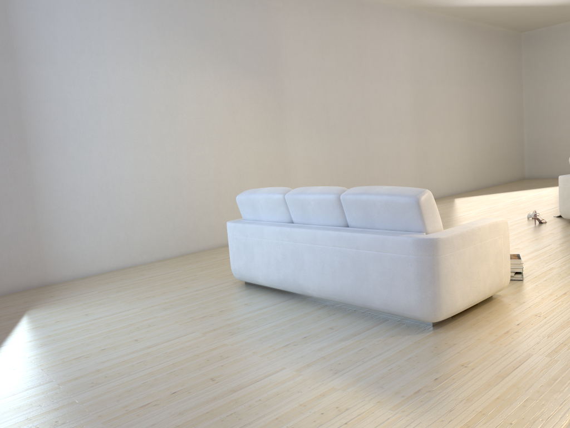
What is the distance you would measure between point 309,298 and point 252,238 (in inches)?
27.4

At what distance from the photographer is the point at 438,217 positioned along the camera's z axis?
3066 millimetres

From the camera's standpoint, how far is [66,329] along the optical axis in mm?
3562

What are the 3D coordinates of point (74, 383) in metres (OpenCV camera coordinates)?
(-1.13, 0.91, 2.65)

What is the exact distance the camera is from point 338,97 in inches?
308

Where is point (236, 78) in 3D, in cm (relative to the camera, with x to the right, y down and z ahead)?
(-64, -178, 651)

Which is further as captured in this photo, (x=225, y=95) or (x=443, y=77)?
(x=443, y=77)

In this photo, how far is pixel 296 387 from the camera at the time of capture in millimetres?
2380

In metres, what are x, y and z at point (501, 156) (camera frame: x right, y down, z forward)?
(5.08, -1.34, 11.59)

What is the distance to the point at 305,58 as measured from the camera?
24.0 ft

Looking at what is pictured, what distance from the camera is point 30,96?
4.88 metres

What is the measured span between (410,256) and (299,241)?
0.96 m

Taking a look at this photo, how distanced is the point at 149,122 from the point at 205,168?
91cm

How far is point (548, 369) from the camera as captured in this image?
7.71 feet

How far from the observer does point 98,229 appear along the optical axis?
5.37 metres

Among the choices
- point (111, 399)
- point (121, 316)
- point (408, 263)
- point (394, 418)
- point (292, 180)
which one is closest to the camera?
point (394, 418)

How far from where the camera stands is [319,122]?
24.8ft

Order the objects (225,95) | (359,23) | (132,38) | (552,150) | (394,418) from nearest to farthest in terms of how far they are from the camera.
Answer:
(394,418), (132,38), (225,95), (359,23), (552,150)

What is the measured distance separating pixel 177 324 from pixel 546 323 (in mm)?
2371

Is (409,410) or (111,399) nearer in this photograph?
(409,410)

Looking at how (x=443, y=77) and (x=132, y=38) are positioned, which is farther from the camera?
(x=443, y=77)

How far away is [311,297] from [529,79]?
1088 centimetres

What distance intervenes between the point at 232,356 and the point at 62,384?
913 mm
